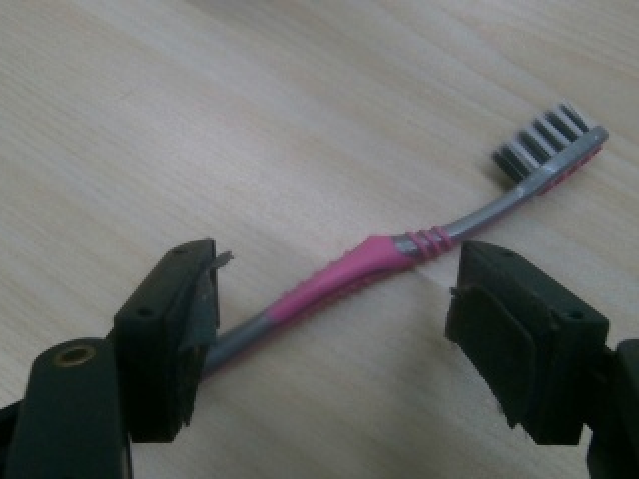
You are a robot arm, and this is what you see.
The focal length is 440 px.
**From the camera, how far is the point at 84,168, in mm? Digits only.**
131

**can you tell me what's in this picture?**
a pink and grey toothbrush lies on a pale wood-grain surface, with two black gripper fingers on either side of it.

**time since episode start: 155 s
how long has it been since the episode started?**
it's been 155 seconds.

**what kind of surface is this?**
a light wood-grain tabletop

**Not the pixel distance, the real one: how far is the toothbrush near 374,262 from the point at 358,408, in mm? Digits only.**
39

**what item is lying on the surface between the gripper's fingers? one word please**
toothbrush

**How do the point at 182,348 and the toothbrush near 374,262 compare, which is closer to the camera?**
point at 182,348

